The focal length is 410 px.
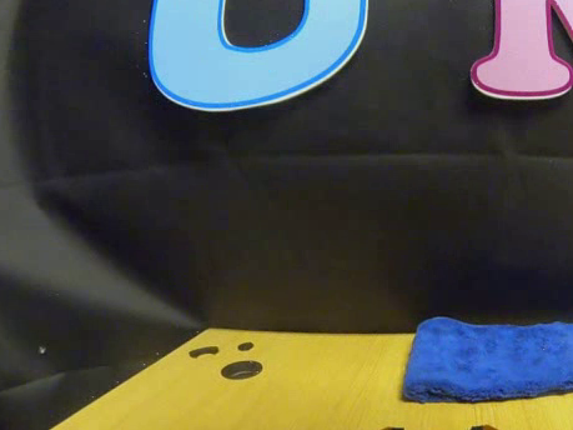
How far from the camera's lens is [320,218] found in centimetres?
47.5

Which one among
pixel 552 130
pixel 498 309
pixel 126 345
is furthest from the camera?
pixel 126 345

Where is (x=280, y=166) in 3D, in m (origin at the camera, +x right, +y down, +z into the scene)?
(-0.009, -0.064, 0.468)

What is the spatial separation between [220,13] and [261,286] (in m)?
0.414

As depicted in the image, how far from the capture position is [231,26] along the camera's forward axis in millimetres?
434

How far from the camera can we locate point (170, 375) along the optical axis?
479mm

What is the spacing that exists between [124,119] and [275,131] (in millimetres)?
239

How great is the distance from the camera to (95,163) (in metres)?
0.562

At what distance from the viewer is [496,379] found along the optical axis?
321 mm

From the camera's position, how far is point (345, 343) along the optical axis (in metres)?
0.528

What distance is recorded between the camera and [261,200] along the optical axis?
49.4 cm

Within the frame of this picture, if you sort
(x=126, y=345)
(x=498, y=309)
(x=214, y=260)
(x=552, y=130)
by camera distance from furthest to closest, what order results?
(x=126, y=345) > (x=214, y=260) > (x=498, y=309) > (x=552, y=130)

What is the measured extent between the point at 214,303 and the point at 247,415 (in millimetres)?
256

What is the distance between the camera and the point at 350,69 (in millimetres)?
410

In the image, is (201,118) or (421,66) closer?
(421,66)

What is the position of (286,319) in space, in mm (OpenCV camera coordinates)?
(-6, 171, 565)

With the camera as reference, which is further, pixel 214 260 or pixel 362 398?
pixel 214 260

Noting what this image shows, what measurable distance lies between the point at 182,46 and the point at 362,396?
0.508 meters

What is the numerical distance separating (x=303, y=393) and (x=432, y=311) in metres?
0.203

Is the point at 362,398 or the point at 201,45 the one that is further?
the point at 201,45

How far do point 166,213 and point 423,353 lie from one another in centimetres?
40.1

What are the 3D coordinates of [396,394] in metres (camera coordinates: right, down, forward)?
(0.104, 0.215, 0.366)

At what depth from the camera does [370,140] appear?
42.2 centimetres
